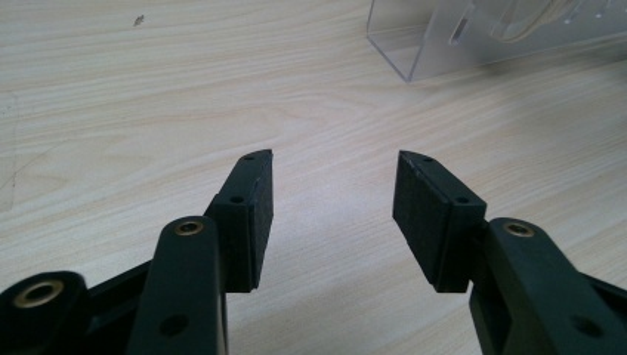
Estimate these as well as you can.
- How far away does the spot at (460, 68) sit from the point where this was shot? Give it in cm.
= 24.8
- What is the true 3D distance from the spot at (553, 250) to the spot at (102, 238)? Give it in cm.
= 17.0
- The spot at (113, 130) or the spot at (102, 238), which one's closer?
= spot at (102, 238)
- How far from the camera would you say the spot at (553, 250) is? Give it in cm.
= 6.4
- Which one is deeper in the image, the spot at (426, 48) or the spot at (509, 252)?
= spot at (426, 48)
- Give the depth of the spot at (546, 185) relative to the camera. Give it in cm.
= 19.3
